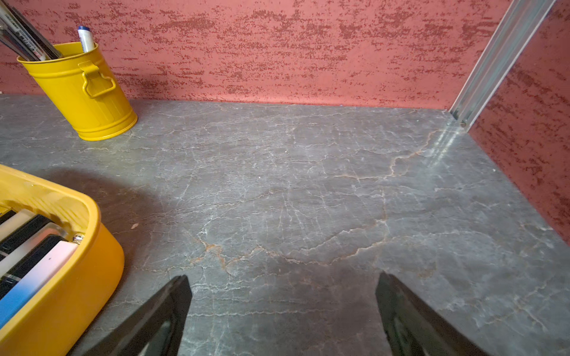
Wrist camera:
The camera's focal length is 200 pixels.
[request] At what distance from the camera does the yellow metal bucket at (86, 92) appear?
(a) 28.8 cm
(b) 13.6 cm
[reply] a
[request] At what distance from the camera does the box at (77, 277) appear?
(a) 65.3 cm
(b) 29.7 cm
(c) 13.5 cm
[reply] c
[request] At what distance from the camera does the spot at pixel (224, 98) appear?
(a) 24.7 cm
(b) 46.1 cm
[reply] b
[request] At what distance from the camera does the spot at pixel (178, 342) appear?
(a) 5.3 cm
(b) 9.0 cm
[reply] b
